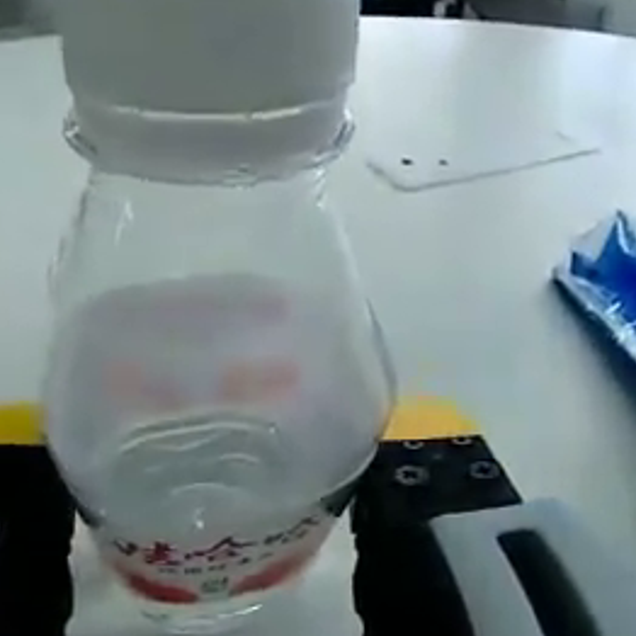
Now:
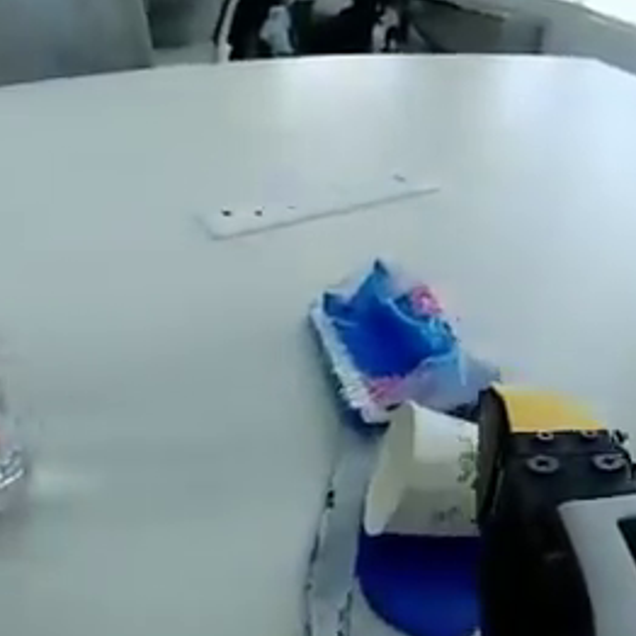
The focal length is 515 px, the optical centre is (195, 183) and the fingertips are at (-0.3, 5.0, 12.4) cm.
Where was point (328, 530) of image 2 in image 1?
out of view
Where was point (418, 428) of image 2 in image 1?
out of view
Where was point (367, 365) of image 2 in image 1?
out of view
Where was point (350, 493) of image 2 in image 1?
out of view
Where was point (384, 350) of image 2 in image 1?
out of view
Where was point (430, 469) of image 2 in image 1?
out of view
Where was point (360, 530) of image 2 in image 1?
out of view
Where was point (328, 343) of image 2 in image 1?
[594, 308]
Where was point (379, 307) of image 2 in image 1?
out of view
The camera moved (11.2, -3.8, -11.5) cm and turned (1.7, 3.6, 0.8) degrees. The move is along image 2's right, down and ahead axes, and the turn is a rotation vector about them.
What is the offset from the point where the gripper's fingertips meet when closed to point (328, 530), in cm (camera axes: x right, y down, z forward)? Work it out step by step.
Same point in image 1: out of view, so can't triangulate
Depth by eye ≈ 21.6 cm
Right of the camera ≈ 6.9 cm
Down from the camera ≈ 18.0 cm
From the fingertips = (right, down, depth) - fingertips = (6.9, 18.0, 21.6) - (-0.3, 5.0, 12.4) = (7.2, 13.0, 9.2) cm
Between the fingers? no
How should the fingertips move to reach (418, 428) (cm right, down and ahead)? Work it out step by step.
Same point in image 1: out of view, so can't triangulate
Depth by eye ≈ 19.9 cm
Right of the camera ≈ 10.1 cm
Down from the camera ≈ 11.1 cm
From the fingertips = (right, down, depth) - fingertips = (10.1, 11.1, 19.9) - (-0.3, 5.0, 12.4) = (10.4, 6.1, 7.5) cm
Between the fingers? no
